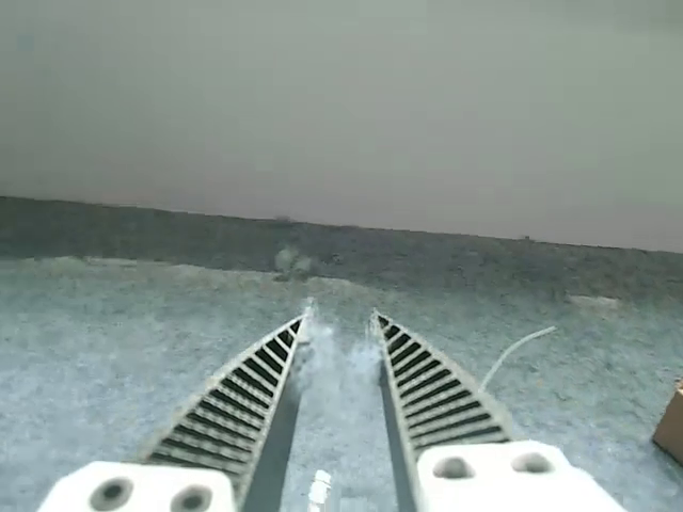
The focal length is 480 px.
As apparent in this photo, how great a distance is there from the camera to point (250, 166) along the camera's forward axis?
0.450 metres

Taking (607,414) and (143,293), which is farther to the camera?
(143,293)

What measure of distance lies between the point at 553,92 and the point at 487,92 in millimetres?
57

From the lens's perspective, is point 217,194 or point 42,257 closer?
point 42,257

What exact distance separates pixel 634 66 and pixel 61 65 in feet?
1.580

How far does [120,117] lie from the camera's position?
0.426m

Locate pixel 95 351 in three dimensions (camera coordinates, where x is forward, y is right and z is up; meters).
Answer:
(0.302, -0.154, -0.060)

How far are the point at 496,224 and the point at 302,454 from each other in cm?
32.0

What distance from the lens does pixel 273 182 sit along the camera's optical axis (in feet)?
1.504

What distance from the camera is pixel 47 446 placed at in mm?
243

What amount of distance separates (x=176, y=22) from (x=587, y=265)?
1.383 ft

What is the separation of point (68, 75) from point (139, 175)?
0.098 meters

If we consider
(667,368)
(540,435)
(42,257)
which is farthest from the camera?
(42,257)

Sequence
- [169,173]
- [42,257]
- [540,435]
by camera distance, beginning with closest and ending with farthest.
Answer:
1. [540,435]
2. [42,257]
3. [169,173]

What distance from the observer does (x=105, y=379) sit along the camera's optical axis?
11.15 inches

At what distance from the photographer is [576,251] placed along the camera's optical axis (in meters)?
0.481

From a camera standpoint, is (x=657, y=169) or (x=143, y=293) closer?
(x=143, y=293)

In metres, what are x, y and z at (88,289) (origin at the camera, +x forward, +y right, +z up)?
(0.354, -0.186, -0.025)

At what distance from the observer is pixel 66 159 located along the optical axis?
0.445 m

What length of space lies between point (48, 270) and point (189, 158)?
0.498ft

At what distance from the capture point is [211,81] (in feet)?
1.350

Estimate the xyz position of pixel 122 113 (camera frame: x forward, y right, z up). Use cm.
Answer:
(42.4, -19.3, 12.5)

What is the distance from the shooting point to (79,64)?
1.321ft
